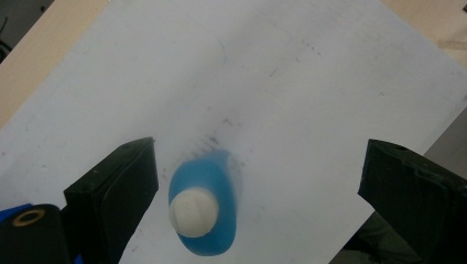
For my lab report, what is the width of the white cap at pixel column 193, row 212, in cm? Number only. 3.1
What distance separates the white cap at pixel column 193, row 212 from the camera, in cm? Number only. 15.6
